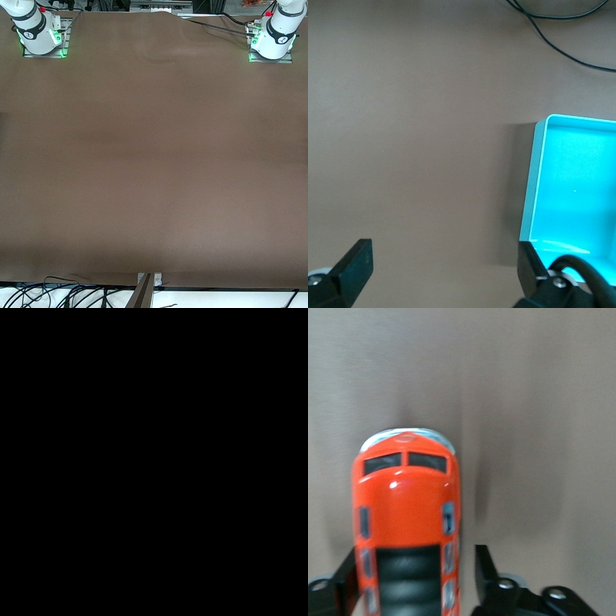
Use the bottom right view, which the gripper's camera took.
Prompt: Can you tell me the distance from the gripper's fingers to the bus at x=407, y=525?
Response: Approx. 6.1 centimetres

